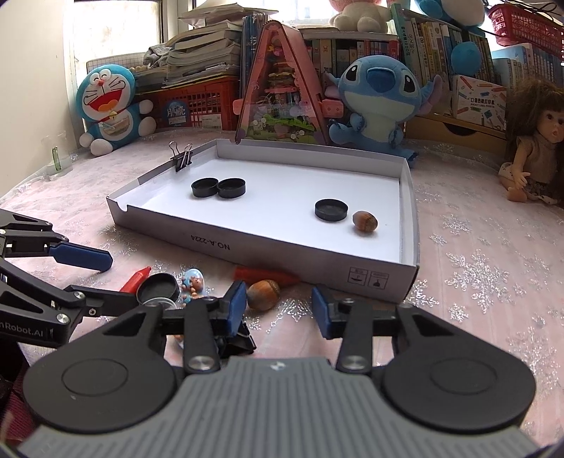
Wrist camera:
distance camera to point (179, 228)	21.1 cm
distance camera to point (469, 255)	20.1 cm
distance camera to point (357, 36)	42.9 cm
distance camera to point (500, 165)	38.1 cm
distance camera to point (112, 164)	46.4 cm
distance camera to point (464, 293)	16.5 cm
